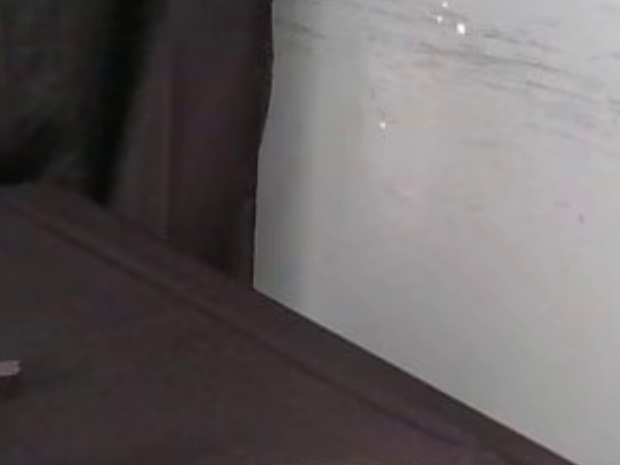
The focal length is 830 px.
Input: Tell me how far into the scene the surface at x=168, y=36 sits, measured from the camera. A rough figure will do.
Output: ~84 centimeters
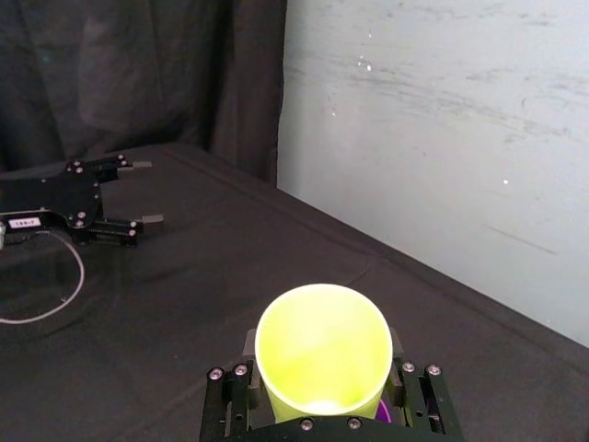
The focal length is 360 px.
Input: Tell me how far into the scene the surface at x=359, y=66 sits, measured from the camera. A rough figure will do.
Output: ~74 centimeters
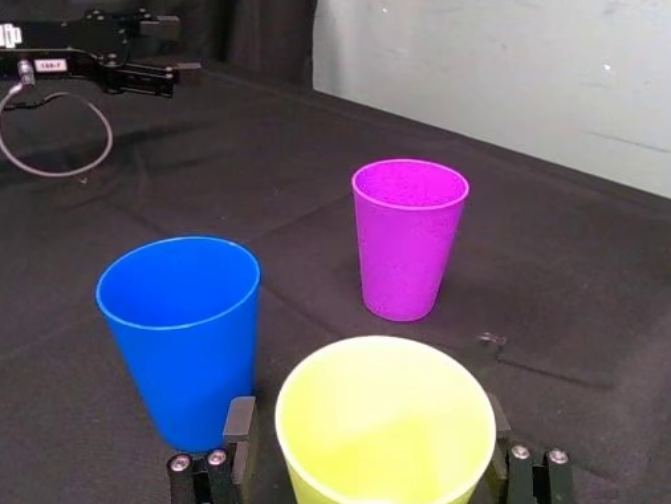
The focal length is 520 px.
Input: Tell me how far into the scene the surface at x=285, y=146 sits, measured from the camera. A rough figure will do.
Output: ~54 centimeters
